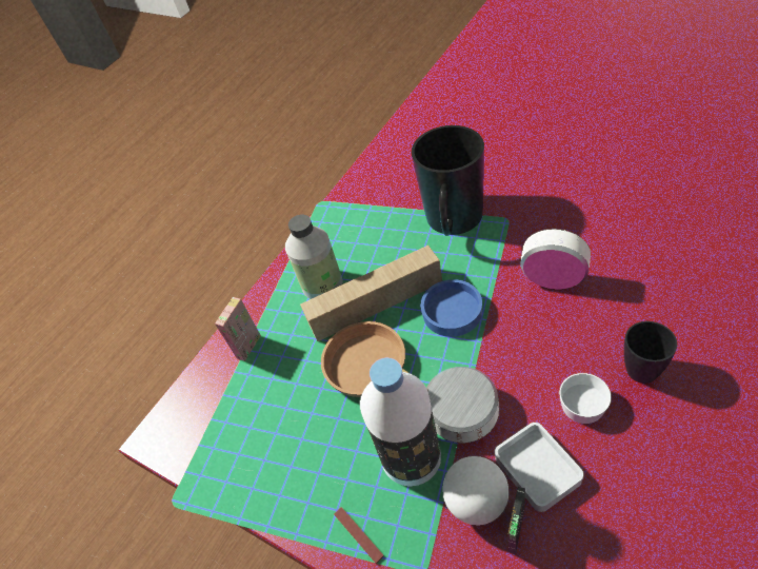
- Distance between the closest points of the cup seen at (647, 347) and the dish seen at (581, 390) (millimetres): 34 millimeters
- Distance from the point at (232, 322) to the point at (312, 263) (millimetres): 129 millimeters
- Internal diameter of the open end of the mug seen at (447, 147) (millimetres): 91 millimeters
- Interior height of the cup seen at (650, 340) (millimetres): 60 millimeters
